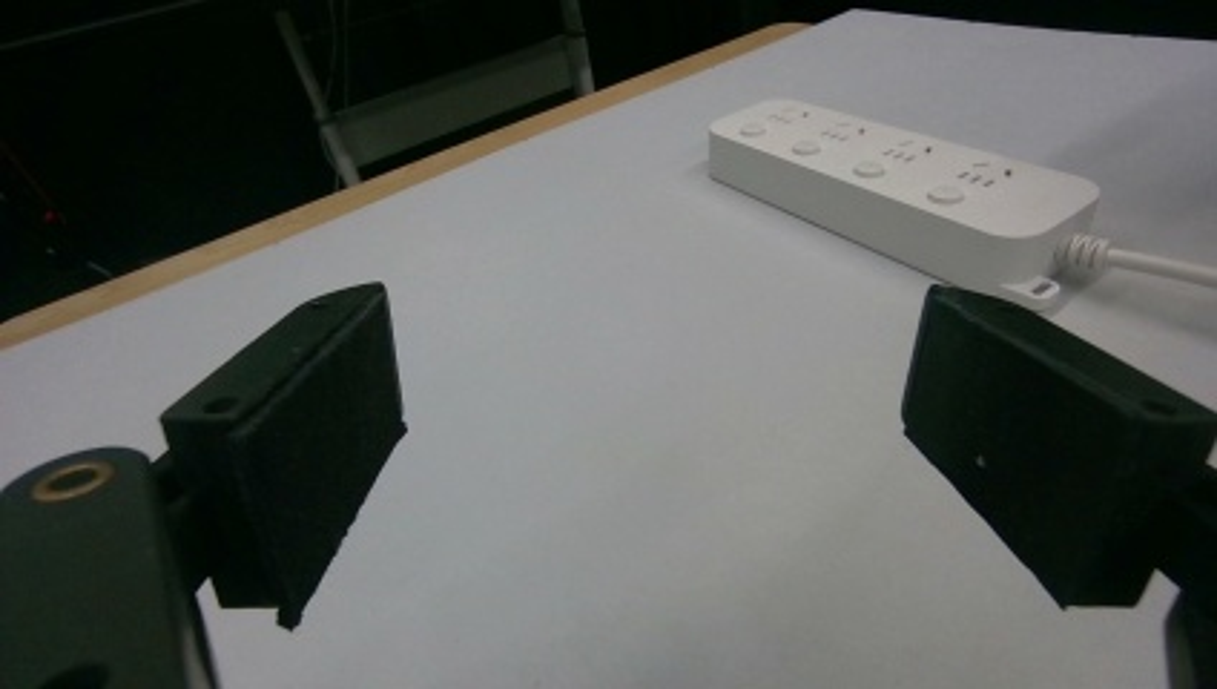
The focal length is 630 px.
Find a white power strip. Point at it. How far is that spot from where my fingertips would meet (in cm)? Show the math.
Where the fingertips would meet: pixel (664, 355), depth ≈ 11.2 cm
White power strip: pixel (968, 213), depth ≈ 27.2 cm
Ahead = object depth − fingertip depth = 27.2 − 11.2 = 16.0 cm
Right of the fingertips ≈ 14.8 cm
Down from the fingertips ≈ -5.9 cm
Total distance = √(ahead² + right² + down²) = √(16.0² + 14.8² + (-5.9)²) = 22.6 cm
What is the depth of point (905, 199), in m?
0.288
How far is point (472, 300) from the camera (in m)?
0.336
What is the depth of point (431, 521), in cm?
22.7
